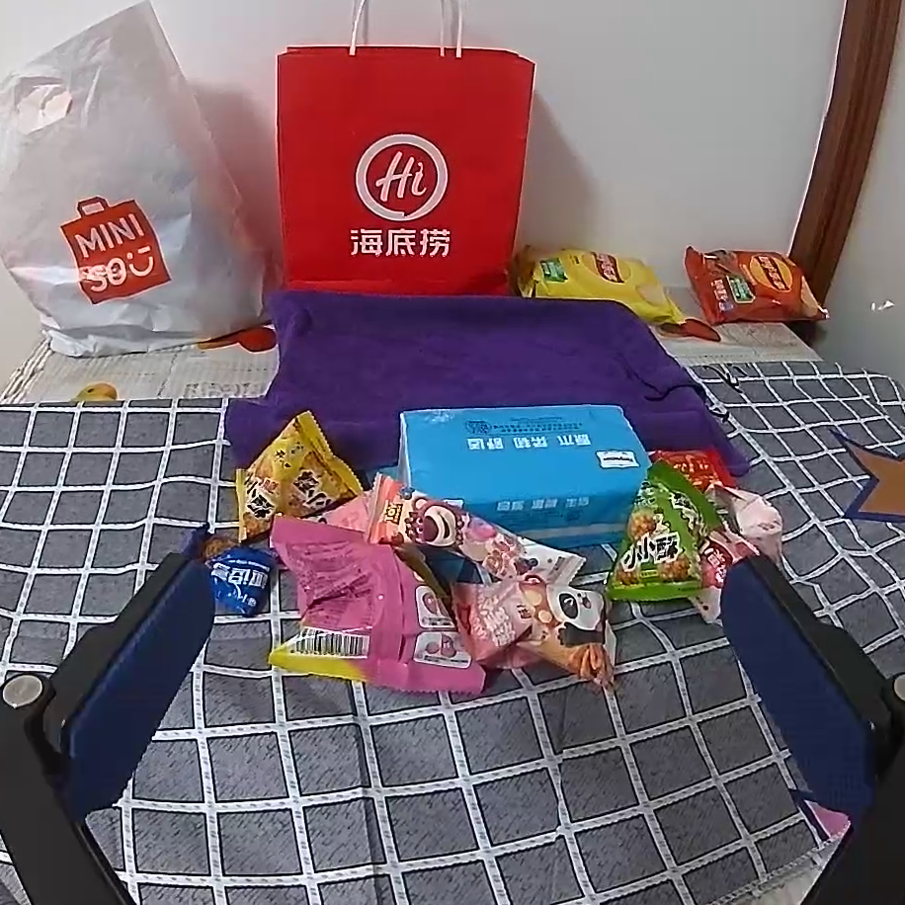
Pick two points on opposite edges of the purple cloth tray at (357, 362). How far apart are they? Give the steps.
Real span ≈ 34.6 cm
Opposite edges: (274, 380), (700, 392)
Span in pixels = sqrt((700 - 274)^2 + (392 - 380)^2) = 426 px
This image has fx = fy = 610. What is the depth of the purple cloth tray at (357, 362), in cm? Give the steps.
Distance = focal length * real span / span in pixels = 610 * 34.6 / 426 = 49.5 cm
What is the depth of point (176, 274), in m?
0.499
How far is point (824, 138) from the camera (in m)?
0.684
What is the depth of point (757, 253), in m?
0.748
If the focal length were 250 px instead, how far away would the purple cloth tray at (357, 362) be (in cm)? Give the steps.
Distance = focal length * real span / span in pixels = 250 * 34.6 / 426 = 20.3 cm
